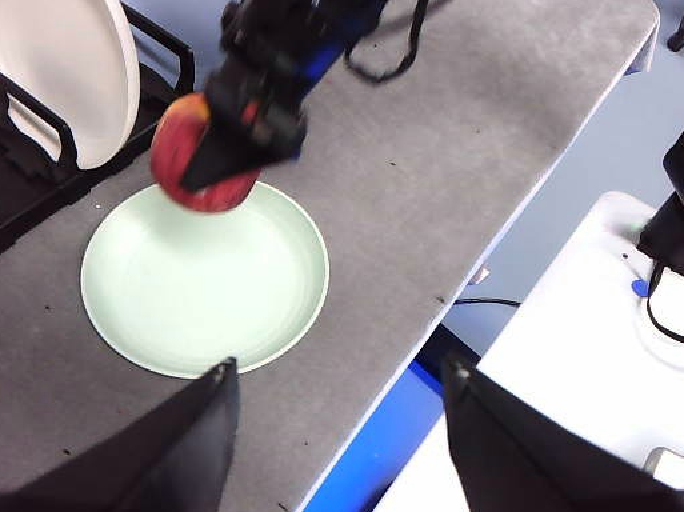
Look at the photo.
**Question:** Which side of the image, right or left, is nearer to the green plate near column 188, row 290?
**Answer:** left

**Question:** If a marble started at the green plate near column 188, row 290 and rolled straight toward the left edge of the photo, would it cross the photo's centre line?
**Answer:** no

